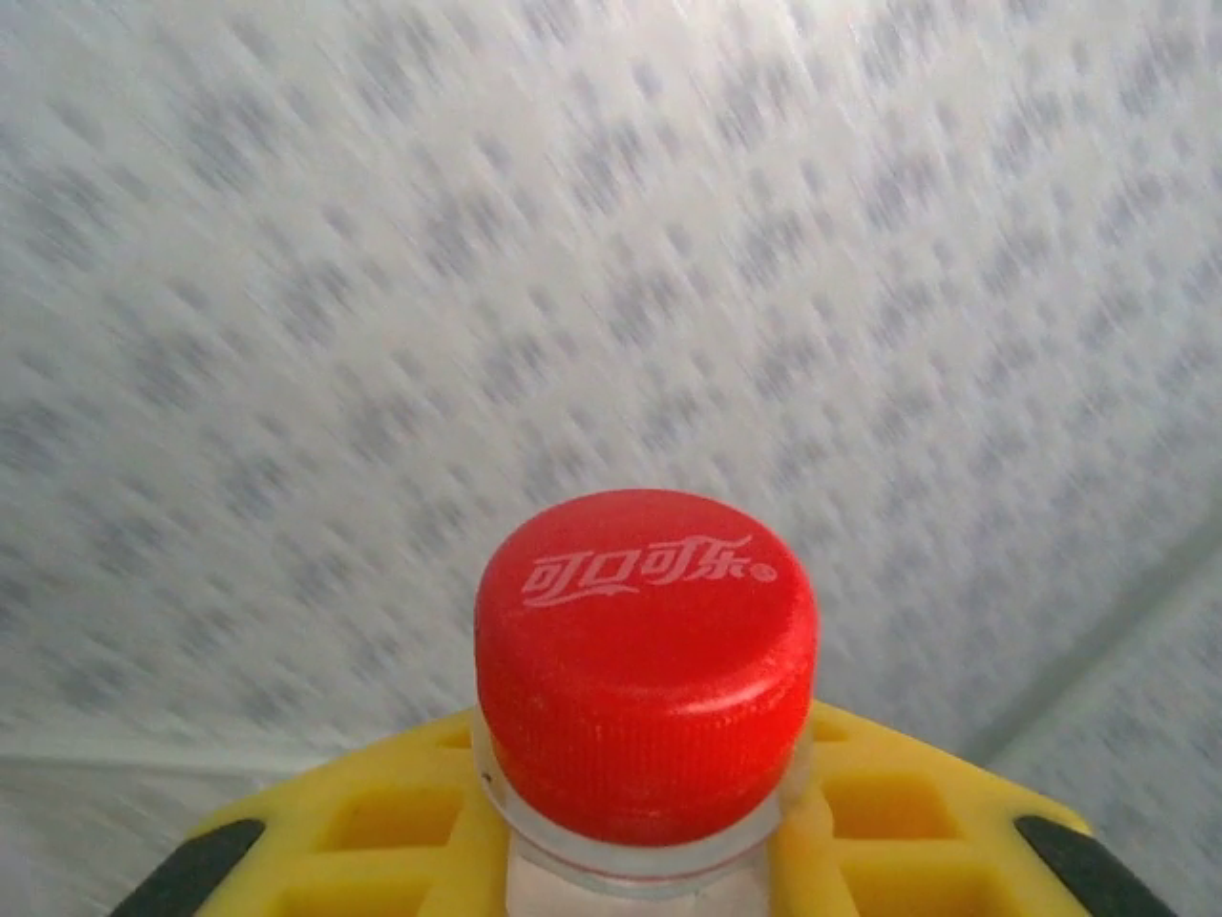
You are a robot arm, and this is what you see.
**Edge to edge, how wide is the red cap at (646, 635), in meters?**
0.028

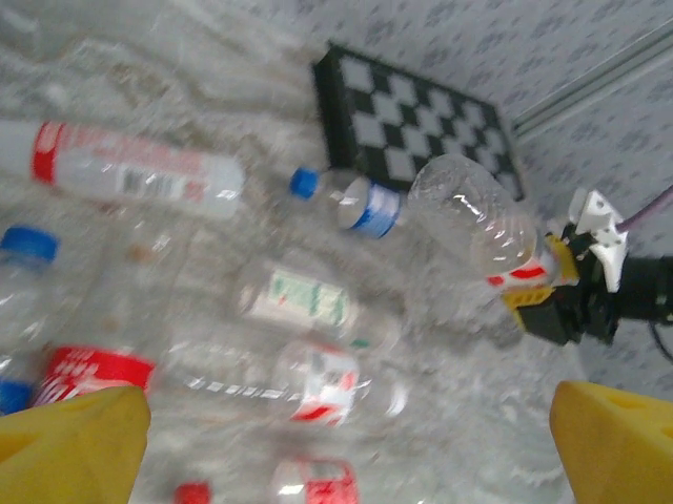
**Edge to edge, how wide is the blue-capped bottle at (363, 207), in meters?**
0.064

